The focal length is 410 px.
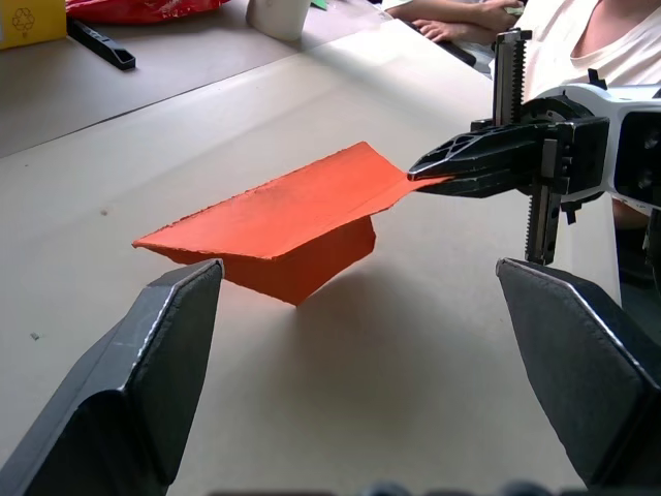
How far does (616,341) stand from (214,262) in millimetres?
82

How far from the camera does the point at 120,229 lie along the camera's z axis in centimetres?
20.1

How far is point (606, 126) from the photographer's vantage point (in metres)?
0.20

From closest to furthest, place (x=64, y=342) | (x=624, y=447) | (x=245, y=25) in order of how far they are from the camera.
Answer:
1. (x=624, y=447)
2. (x=64, y=342)
3. (x=245, y=25)

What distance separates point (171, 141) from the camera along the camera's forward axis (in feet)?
0.84

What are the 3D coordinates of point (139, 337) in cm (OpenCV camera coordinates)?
(-3.1, 1.5, 6.5)

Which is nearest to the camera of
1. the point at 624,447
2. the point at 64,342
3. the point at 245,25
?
the point at 624,447

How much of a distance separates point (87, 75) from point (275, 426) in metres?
0.25

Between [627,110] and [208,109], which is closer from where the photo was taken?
[627,110]

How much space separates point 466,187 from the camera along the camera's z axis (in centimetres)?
19.6

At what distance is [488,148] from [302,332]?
0.427ft

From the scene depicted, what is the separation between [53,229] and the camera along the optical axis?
188 millimetres

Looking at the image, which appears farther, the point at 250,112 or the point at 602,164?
the point at 250,112

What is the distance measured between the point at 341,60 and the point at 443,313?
1.031 feet

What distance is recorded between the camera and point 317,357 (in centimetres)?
20.3

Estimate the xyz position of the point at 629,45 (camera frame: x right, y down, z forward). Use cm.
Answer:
(50.9, -34.2, 68.5)

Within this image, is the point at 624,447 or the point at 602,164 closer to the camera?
the point at 624,447

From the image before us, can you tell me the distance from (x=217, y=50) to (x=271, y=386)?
30.5 cm

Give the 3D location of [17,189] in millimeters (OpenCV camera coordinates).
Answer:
(-151, -27, 194)

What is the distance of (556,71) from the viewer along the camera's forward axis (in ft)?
2.50

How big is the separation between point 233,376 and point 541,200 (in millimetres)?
177

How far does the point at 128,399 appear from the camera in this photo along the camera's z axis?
0.06 meters

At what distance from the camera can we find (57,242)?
18.4 cm
